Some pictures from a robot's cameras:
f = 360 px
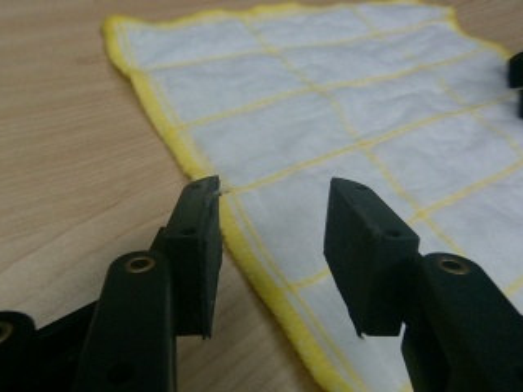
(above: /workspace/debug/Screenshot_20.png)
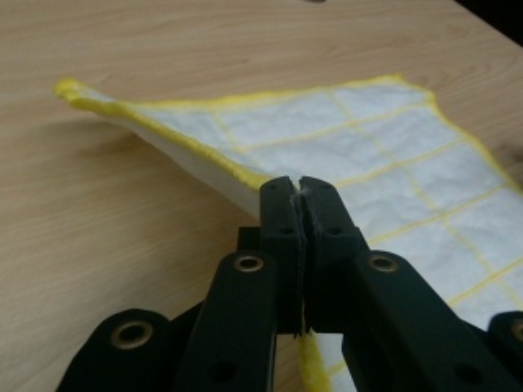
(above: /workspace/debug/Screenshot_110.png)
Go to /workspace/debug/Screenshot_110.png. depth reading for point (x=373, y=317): 6 cm
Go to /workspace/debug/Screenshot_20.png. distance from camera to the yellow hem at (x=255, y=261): 14 cm
